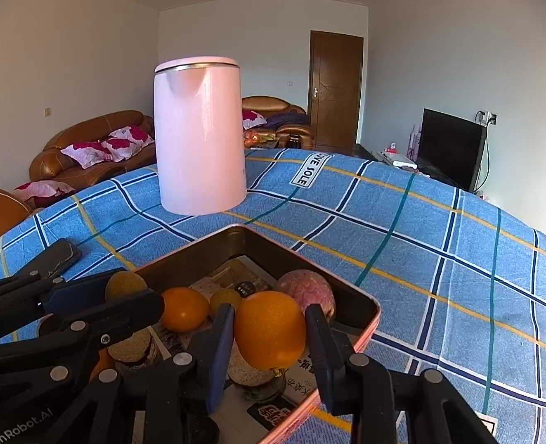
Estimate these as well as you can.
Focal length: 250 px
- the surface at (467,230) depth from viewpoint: 10.6 in
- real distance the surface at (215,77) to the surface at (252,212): 7.5 in
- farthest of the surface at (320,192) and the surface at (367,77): the surface at (367,77)
